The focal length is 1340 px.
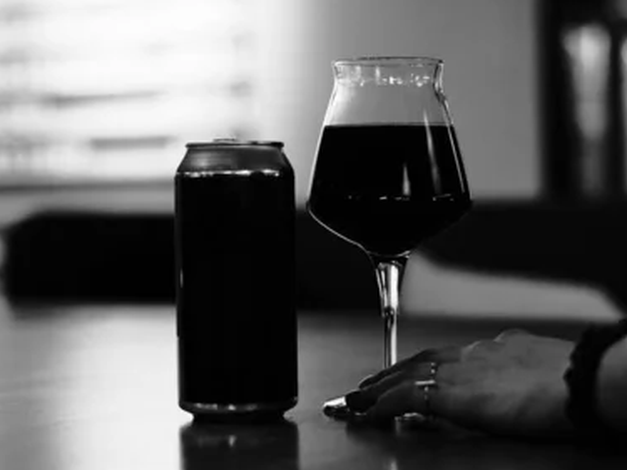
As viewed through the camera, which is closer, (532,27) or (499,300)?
(499,300)

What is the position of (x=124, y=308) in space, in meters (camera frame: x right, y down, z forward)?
(-0.26, 0.10, 1.88)

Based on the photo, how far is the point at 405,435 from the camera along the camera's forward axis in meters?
0.86

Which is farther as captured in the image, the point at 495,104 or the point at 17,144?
the point at 17,144

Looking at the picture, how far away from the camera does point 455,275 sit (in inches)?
104

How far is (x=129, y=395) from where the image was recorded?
105cm

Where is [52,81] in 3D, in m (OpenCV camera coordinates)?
(-0.91, -0.54, 4.73)

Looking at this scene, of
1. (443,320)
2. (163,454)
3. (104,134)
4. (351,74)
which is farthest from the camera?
(104,134)

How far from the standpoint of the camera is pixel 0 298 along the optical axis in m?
2.24

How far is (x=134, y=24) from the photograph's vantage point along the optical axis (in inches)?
176

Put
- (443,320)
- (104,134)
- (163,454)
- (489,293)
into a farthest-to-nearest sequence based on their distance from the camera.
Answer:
(104,134) → (489,293) → (443,320) → (163,454)

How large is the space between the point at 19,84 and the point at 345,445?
4171mm

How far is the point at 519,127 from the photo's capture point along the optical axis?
12.6 feet

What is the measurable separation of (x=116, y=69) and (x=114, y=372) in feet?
11.3

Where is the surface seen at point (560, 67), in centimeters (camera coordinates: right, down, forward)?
(73, -50, 393)

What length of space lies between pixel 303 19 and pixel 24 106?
120 centimetres

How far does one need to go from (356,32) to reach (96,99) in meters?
1.05

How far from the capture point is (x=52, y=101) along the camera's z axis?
15.6ft

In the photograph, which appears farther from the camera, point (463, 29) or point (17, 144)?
point (17, 144)

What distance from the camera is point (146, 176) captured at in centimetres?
447

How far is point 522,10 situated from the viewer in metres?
3.83

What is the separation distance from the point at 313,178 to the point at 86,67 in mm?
3759

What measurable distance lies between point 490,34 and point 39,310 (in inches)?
87.7
